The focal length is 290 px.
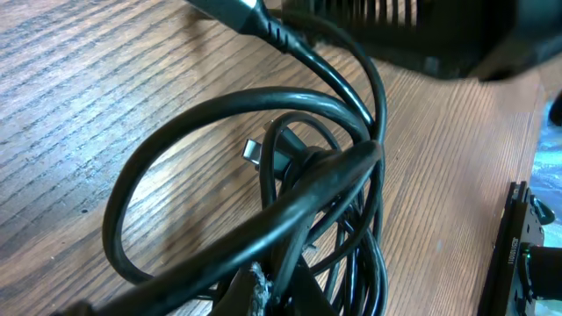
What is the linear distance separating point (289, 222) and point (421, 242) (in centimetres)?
28.4

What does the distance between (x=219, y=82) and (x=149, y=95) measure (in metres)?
0.05

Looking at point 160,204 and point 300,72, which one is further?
point 300,72

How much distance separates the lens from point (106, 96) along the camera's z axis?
15.3 cm

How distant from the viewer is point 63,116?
0.14 metres

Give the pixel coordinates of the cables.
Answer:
(342,167)

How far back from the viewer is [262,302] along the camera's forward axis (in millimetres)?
61

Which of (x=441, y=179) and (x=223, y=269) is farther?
(x=441, y=179)

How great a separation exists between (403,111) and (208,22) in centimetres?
22.6

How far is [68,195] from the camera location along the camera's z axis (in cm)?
13.7

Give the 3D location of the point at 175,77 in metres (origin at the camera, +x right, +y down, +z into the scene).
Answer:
(-0.066, -0.050, 0.176)

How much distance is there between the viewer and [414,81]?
343 millimetres

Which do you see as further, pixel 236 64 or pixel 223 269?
pixel 236 64

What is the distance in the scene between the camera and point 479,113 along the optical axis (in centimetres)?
43.9

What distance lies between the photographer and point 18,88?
0.13m

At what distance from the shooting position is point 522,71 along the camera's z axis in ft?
0.38

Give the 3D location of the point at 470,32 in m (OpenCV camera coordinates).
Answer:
(0.060, -0.040, 0.089)

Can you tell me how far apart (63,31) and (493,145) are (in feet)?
1.79
